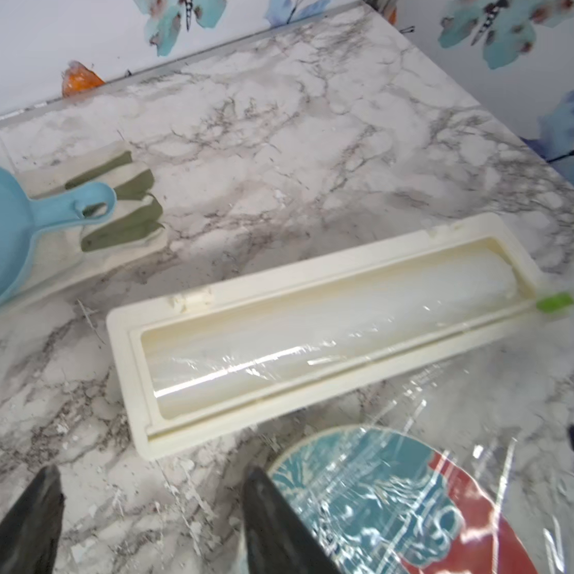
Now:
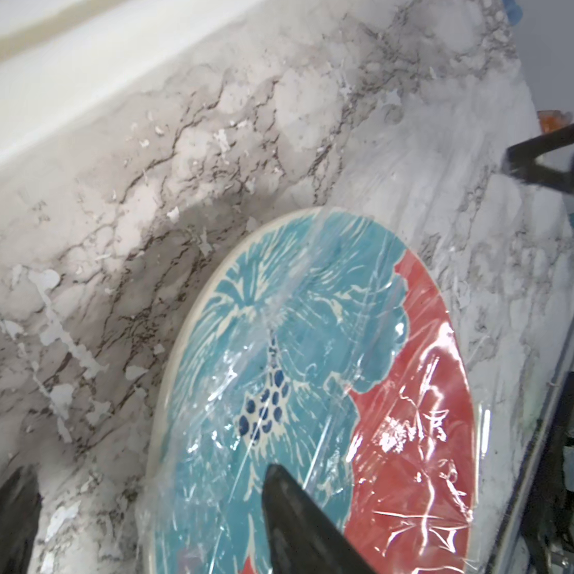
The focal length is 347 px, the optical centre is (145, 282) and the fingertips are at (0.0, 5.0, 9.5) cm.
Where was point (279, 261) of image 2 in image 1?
[317, 462]
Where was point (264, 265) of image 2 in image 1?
[306, 463]
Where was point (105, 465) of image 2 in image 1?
[218, 573]
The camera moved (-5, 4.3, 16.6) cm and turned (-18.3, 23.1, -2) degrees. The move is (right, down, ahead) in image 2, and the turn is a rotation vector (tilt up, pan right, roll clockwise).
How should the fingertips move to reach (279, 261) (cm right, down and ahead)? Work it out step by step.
Match in image 1: (317, 462)
Lens distortion: small
With the camera's turn undone = (317, 462) rotated by (18.3, -23.1, 2) degrees = (152, 329)
Disparity in x = 152 - 279 = -127 px
Pixels from centre = 152 - 145 = 7 px
Depth = (focal length * move right - pixels from centre * move ahead) / disparity = (347 * (-5) - 7 * 16.6) / (-127) = (-1735 - 116.2) / (-127) = -1851.2 / (-127) = 14.6 cm
Right of the camera = (x - centre x) * depth / focal length = (279 - 145) * 14.6 / 347 = 5.6 cm
Down from the camera = (y - centre y) * depth / focal length = (261 - 282) * 14.6 / 347 = -0.9 cm
Offset = (right, down, depth) - fingertips = (5.6, -0.9, 14.6) - (0.0, 5.0, 9.5) = (5.6, -5.9, 5.1) cm
Between the fingers? no
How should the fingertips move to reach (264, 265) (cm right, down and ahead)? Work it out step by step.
Match in image 1: (306, 463)
Lens distortion: small
With the camera's turn undone = (306, 463) rotated by (18.3, -23.1, 2) degrees = (144, 331)
Disparity in x = 144 - 264 = -120 px
Pixels from centre = 144 - 145 = -1 px
Depth = (focal length * move right - pixels from centre * move ahead) / disparity = (347 * (-5) - (-1) * 16.6) / (-120) = (-1735 - (-16.6)) / (-120) = -1718.4 / (-120) = 14.3 cm
Right of the camera = (x - centre x) * depth / focal length = (264 - 145) * 14.3 / 347 = 4.9 cm
Down from the camera = (y - centre y) * depth / focal length = (265 - 282) * 14.3 / 347 = -0.7 cm
Offset = (right, down, depth) - fingertips = (4.9, -0.7, 14.3) - (0.0, 5.0, 9.5) = (4.9, -5.7, 4.8) cm
Between the fingers? no
